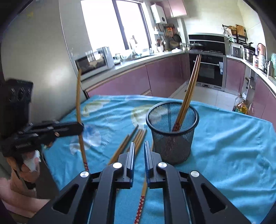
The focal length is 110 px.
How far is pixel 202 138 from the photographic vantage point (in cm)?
22.2

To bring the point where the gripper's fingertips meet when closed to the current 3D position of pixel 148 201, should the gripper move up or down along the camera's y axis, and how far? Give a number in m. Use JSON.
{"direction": "down", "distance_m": 0.108}

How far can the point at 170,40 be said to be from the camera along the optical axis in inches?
79.75

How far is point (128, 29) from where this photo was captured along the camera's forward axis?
1.451m

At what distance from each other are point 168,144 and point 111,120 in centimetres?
25.5

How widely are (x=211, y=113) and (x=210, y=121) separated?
0.037 meters

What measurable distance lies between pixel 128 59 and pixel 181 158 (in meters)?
1.618

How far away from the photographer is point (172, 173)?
2.68 inches

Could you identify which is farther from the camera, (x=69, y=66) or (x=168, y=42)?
(x=168, y=42)

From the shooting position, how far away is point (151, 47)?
6.502 feet

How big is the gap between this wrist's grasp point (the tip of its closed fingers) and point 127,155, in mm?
36

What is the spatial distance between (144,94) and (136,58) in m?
0.734

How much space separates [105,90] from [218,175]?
88.2 cm

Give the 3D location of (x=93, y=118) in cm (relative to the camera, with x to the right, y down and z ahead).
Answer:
(-18.3, -0.4, 40.9)

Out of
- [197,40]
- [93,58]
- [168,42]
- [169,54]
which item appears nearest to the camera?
[93,58]

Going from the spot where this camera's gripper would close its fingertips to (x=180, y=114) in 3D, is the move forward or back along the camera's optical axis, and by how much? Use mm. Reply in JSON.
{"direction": "forward", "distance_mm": 52}

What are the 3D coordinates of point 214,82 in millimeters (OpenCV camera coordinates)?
(1609, -782, 1695)

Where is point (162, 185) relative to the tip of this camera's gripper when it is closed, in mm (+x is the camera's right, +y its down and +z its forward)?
(17, 13, -62)

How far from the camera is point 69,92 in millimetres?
527

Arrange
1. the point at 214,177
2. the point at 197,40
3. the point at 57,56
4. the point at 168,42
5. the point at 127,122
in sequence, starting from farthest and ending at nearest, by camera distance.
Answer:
the point at 168,42 > the point at 197,40 > the point at 57,56 > the point at 127,122 > the point at 214,177

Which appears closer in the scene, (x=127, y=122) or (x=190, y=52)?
(x=127, y=122)

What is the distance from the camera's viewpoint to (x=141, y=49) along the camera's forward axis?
5.216ft

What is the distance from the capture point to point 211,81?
1753 mm

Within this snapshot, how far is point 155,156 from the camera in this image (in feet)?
0.307

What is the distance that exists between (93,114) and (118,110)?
0.126 m

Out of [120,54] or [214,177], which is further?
[120,54]

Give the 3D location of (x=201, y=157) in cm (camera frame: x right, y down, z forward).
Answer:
(13.3, 8.0, 18.7)
